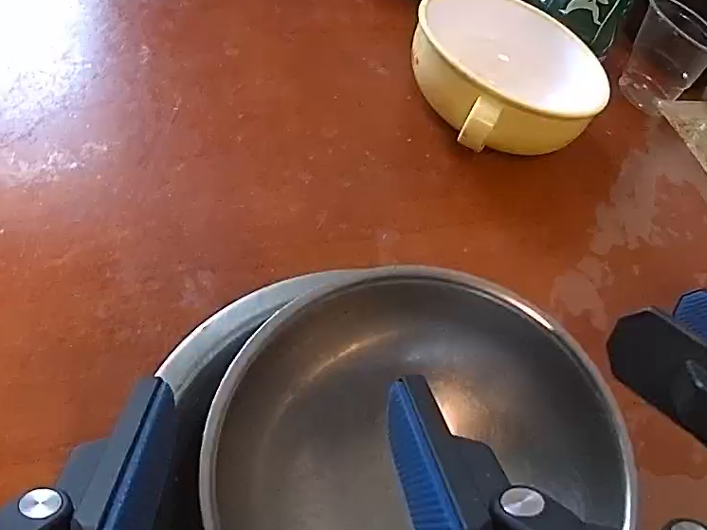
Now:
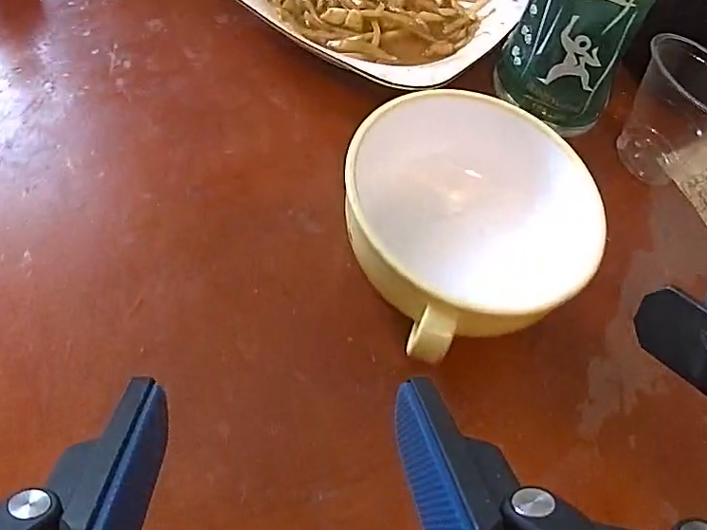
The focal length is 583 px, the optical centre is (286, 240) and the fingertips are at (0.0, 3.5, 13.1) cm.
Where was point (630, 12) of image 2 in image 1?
out of view
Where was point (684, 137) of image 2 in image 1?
[674, 85]
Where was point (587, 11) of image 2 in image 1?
out of view
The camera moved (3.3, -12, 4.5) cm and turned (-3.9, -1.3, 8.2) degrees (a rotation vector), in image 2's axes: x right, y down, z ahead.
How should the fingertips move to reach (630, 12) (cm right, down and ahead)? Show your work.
In image 1: out of view, so can't triangulate
Depth by eye ≈ 23.4 cm
Right of the camera ≈ 16.9 cm
Down from the camera ≈ -11.2 cm
Offset = (right, down, depth) - fingertips = (16.9, -11.2, 23.4) - (0.0, 3.5, 13.1) = (16.9, -14.7, 10.3) cm
Between the fingers? no
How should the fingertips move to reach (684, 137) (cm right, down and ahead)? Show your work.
In image 1: (674, 85)
Lens distortion: too large to triangulate
Depth by eye ≈ 26.0 cm
Right of the camera ≈ 21.7 cm
Down from the camera ≈ -5.6 cm
Offset = (right, down, depth) - fingertips = (21.7, -5.6, 26.0) - (0.0, 3.5, 13.1) = (21.7, -9.1, 12.9) cm
Between the fingers? no
